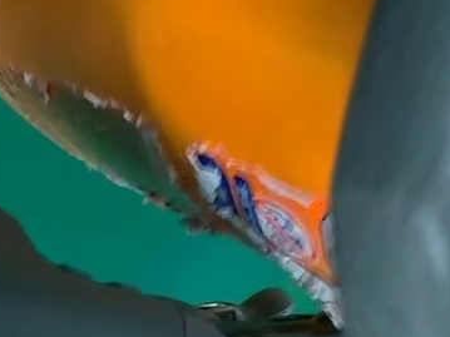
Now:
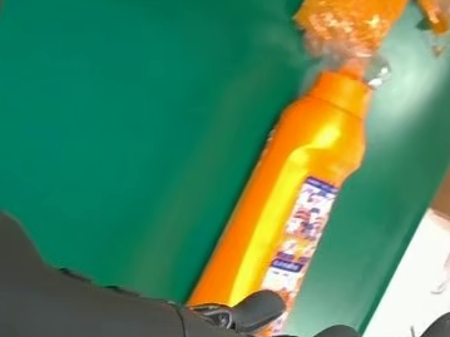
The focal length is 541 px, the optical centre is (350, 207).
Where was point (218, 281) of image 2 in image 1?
out of view
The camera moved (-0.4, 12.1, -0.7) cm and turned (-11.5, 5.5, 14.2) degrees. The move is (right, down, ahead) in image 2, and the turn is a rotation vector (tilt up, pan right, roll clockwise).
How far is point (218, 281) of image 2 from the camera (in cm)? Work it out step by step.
Match in image 1: out of view, so can't triangulate
Depth by eye ≈ 41.7 cm
